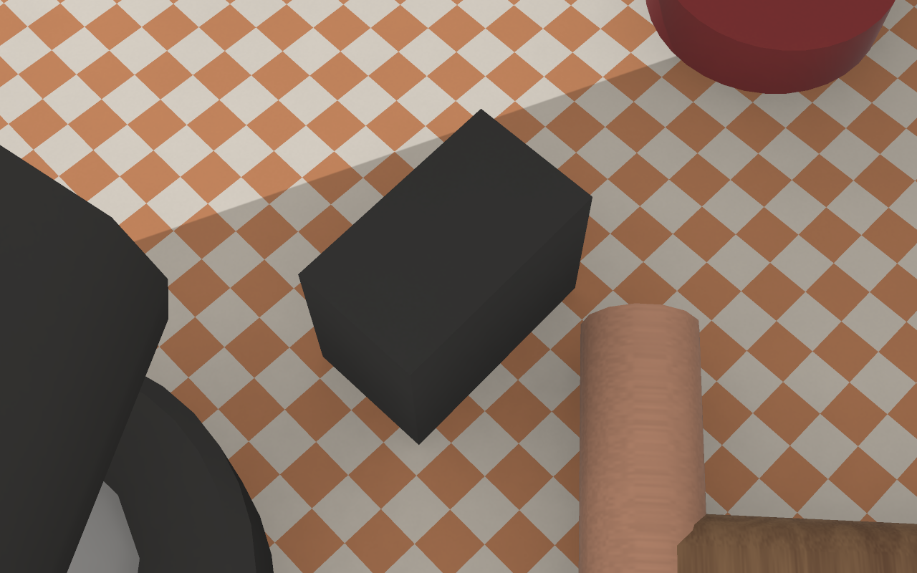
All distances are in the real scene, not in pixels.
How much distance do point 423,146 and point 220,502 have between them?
114mm

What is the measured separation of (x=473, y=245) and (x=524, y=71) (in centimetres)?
8.8

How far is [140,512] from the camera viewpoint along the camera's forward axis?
0.234 metres

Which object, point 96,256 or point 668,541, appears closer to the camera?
point 96,256

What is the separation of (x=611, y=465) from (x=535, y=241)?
0.160 ft

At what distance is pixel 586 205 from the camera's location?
0.251m

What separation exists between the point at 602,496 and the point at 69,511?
0.121 meters

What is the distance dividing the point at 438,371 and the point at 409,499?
1.52 inches

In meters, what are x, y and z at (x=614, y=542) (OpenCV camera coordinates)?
(0.031, 0.051, 0.242)

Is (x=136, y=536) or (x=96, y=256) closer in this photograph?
(x=96, y=256)

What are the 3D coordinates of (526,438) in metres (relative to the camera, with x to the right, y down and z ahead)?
(0.016, 0.035, 0.276)

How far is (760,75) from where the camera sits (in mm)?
308

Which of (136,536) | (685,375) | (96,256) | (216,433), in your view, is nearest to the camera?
(96,256)

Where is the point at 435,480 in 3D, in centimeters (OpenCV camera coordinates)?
(-0.5, 4.4, 27.2)

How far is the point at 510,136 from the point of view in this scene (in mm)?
257

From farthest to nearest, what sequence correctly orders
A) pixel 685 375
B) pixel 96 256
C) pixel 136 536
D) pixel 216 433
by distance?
pixel 216 433 > pixel 685 375 > pixel 136 536 > pixel 96 256

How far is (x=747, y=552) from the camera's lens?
23.9cm

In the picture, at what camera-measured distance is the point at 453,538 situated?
0.267 m

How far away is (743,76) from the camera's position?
12.22 inches

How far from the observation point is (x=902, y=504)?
0.883ft

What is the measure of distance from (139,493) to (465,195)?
8.9 centimetres

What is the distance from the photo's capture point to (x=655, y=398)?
0.827 feet
